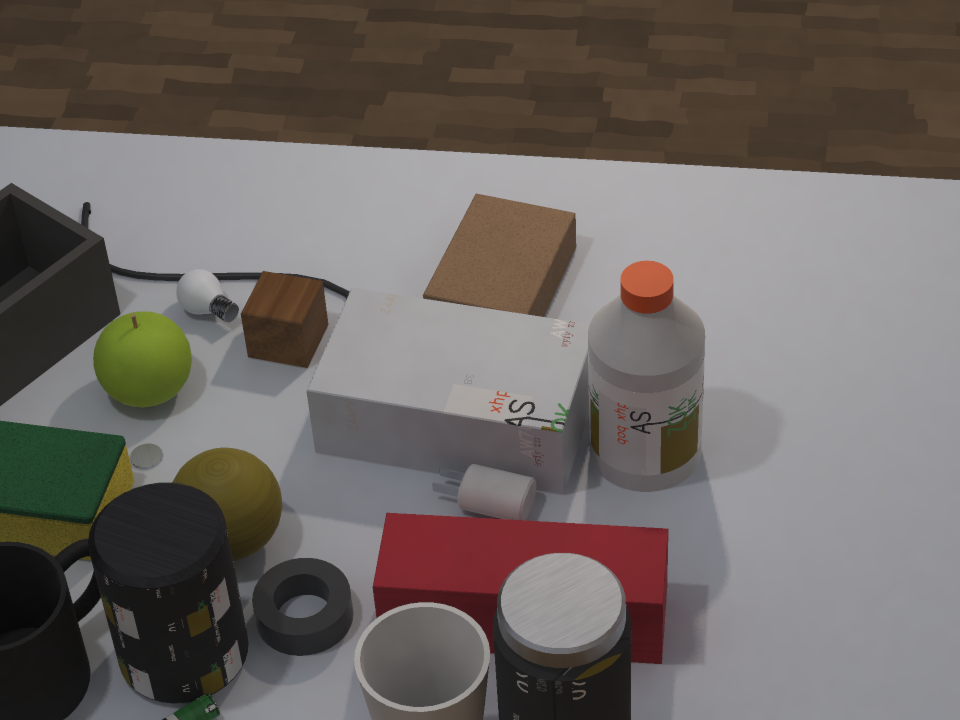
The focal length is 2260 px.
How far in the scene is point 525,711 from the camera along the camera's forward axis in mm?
1127

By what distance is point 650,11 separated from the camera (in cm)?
283.4

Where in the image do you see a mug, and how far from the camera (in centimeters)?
(56,649), 122.2 centimeters

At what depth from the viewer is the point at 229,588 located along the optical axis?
122.7cm

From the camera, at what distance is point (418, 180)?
1.566 meters

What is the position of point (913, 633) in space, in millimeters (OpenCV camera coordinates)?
(244, 154, 1273)

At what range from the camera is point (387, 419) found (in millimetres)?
1350

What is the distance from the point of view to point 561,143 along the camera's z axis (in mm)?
2662

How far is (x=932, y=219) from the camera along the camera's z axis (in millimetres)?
1514

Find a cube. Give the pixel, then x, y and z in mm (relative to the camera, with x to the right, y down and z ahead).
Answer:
[284, 319], at (-123, -25, 1416)

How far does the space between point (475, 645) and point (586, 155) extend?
5.005 ft

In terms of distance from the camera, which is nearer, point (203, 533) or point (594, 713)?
point (594, 713)

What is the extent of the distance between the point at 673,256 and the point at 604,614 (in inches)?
17.67

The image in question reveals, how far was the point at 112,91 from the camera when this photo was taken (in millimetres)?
2770

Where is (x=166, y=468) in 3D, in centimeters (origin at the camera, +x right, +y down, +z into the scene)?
(-19.3, 6.7, 138.7)

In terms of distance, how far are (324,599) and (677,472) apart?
224mm

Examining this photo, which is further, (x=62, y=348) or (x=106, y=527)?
(x=62, y=348)

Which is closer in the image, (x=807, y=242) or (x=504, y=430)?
(x=504, y=430)

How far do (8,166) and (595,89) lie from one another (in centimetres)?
124.2
